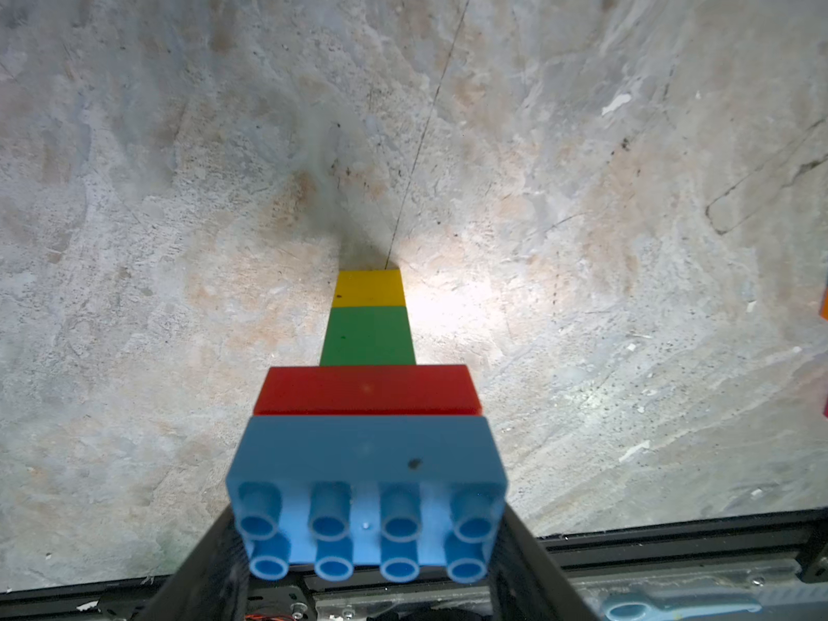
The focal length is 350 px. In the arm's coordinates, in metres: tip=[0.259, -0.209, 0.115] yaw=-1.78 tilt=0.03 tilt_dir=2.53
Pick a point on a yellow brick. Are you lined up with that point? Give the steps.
Yellow brick: pixel (361, 287)
Where the gripper would land: (368, 514)
Gap right in the image ≈ -0.004 m
Gap up in the image ≈ 0.025 m
Image right, in the arm's axes = (cos(yaw), sin(yaw)) = (cos(-1.78), sin(-1.78)) = (-0.208, -0.978)
Image up, in the arm's axes = (-sin(yaw), cos(yaw)) = (0.978, -0.208)
Move = gap right × image right + gap up × image up = -0.004 × (-0.208, -0.978) + 0.025 × (0.978, -0.208) = (0.025, -0.001) m
Target = tip + move = (0.259, -0.209) + (0.025, -0.001) = (0.284, -0.210) m
Length of the move = √(0.025² + (-0.001)²) = 0.025 m
Lined up (within 0.02 m)? 0.025 ≥ 0.02, so no
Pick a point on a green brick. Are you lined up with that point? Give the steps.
Green brick: pixel (369, 335)
Where the gripper would land: (368, 514)
Gap right in the image ≈ -0.001 m
Gap up in the image ≈ 0.022 m
Image right, in the arm's axes = (cos(yaw), sin(yaw)) = (cos(-1.78), sin(-1.78)) = (-0.208, -0.978)
Image up, in the arm's axes = (-sin(yaw), cos(yaw)) = (0.978, -0.208)
Move = gap right × image right + gap up × image up = -0.001 × (-0.208, -0.978) + 0.022 × (0.978, -0.208) = (0.022, -0.004) m
Target = tip + move = (0.259, -0.209) + (0.022, -0.004) = (0.281, -0.213) m
Length of the move = √(0.022² + (-0.004)²) = 0.022 m
Lined up (within 0.02 m)? 0.022 ≥ 0.02, so no
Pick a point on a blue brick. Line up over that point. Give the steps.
Blue brick: pixel (358, 490)
Where the gripper would land: (368, 514)
Gap right in the image ≈ -0.002 m
Gap up in the image ≈ 0.022 m
Image right, in the arm's axes = (cos(yaw), sin(yaw)) = (cos(-1.78), sin(-1.78)) = (-0.208, -0.978)
Image up, in the arm's axes = (-sin(yaw), cos(yaw)) = (0.978, -0.208)
Move = gap right × image right + gap up × image up = -0.002 × (-0.208, -0.978) + 0.022 × (0.978, -0.208) = (0.022, -0.003) m
Target = tip + move = (0.259, -0.209) + (0.022, -0.003) = (0.281, -0.212) m
Length of the move = √(0.022² + (-0.003)²) = 0.022 m
Lined up before the move (within 0.02 m)? 0.022 ≥ 0.02, so no
